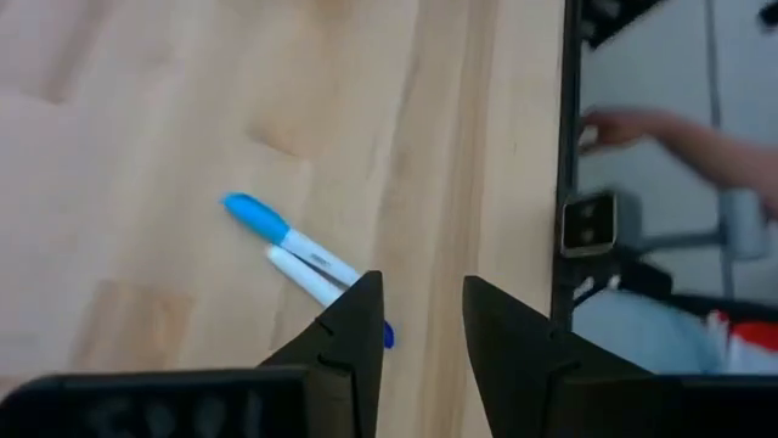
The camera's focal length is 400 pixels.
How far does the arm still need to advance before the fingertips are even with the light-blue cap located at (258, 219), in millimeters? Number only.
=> 106
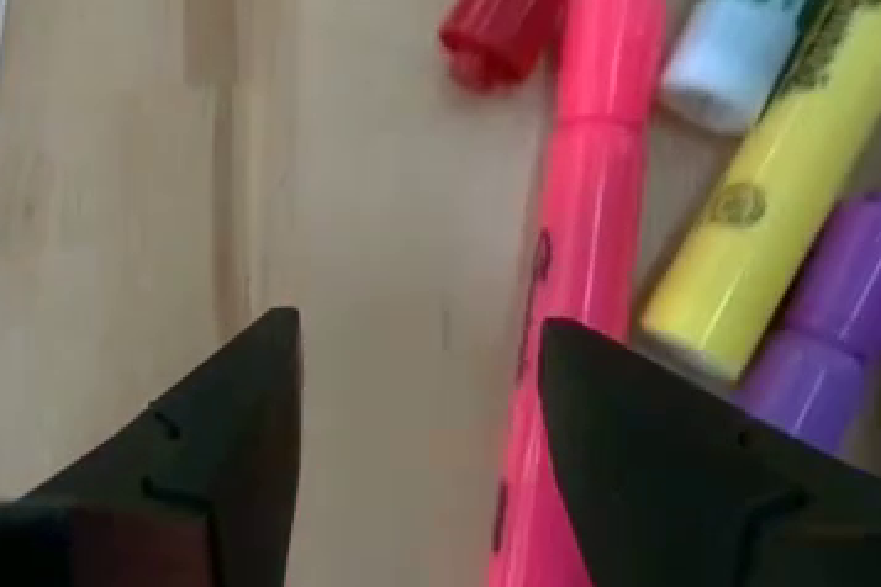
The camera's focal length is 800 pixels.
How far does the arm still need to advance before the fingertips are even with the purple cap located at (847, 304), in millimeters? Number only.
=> 19
